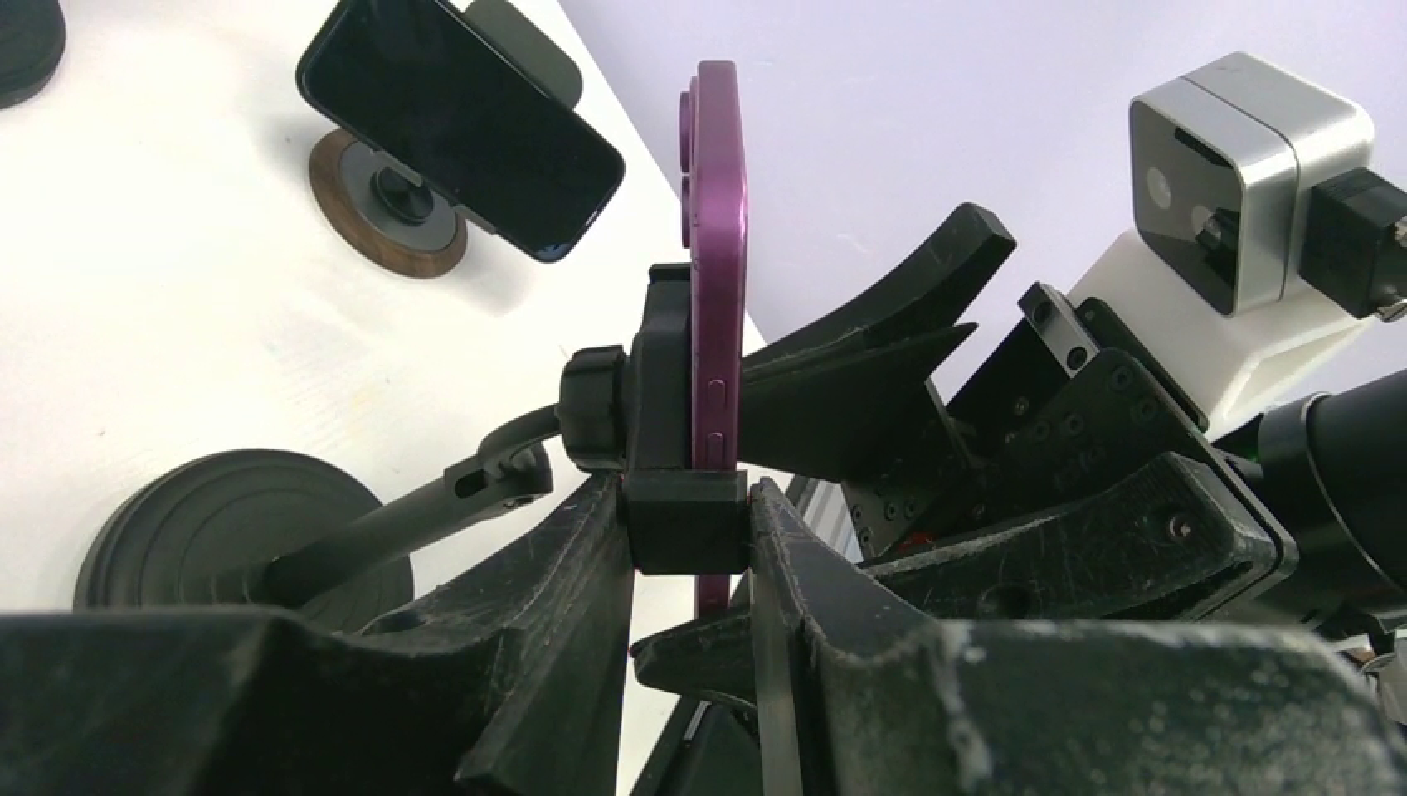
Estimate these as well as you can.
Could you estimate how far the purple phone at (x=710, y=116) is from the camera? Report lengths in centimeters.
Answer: 12.6cm, roughly.
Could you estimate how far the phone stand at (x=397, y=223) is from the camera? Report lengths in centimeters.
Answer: 39.3cm, roughly.
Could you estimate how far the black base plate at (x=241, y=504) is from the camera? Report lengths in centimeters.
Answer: 27.0cm, roughly.
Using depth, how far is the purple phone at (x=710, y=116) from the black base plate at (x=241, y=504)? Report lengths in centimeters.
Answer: About 24.6cm apart.
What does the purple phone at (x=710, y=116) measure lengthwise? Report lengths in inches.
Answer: Around 3.1in long.
